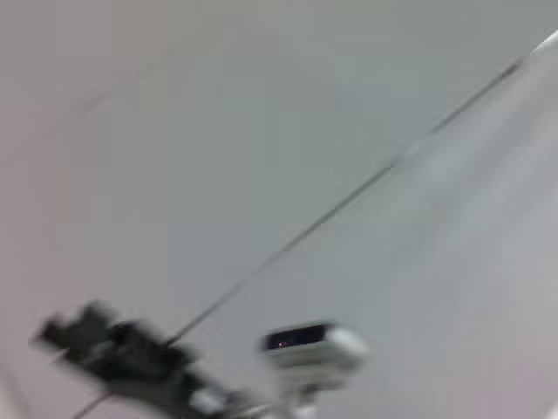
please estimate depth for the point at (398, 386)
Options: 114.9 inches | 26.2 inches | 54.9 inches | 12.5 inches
26.2 inches
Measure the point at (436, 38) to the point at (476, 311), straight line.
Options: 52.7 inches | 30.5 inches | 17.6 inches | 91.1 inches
17.6 inches
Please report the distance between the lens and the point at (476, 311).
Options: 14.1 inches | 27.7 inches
27.7 inches
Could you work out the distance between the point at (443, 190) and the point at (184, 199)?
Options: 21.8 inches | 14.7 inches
14.7 inches
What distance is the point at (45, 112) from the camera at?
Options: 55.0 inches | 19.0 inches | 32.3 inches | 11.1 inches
32.3 inches
